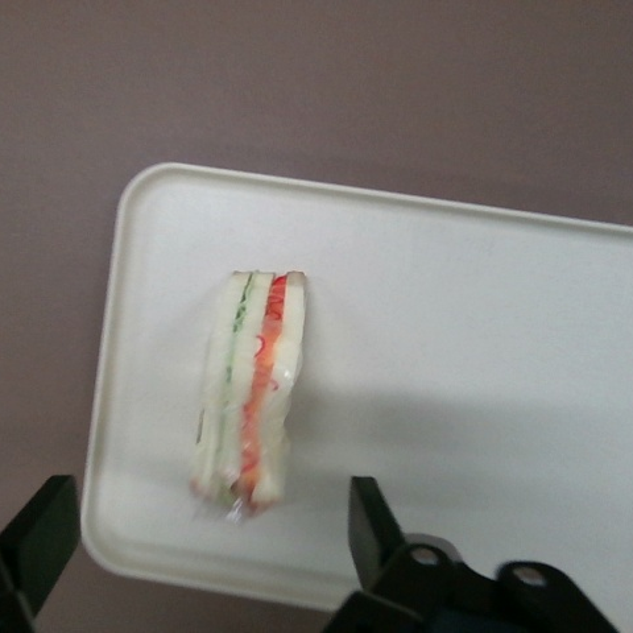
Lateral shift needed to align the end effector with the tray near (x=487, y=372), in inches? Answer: right by 6.2
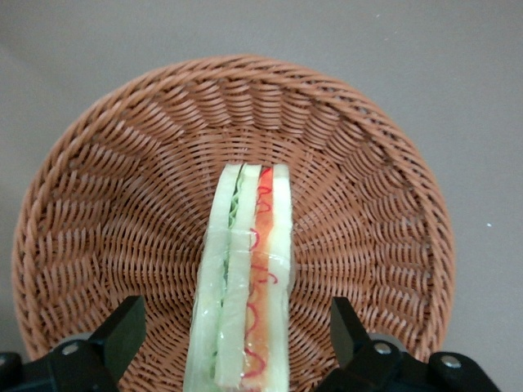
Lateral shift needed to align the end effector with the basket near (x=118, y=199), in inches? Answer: left by 3.9
